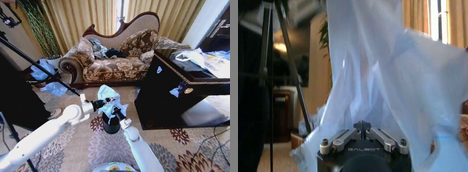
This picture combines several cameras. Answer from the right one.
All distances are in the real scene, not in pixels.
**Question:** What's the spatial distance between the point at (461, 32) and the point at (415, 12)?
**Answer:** roughly 0.75 m

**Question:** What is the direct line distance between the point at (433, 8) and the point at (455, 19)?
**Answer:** roughly 0.37 m

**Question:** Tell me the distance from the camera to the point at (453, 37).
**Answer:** roughly 1.88 m

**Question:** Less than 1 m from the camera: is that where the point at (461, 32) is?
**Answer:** no

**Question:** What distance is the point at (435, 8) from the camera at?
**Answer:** roughly 2.03 m

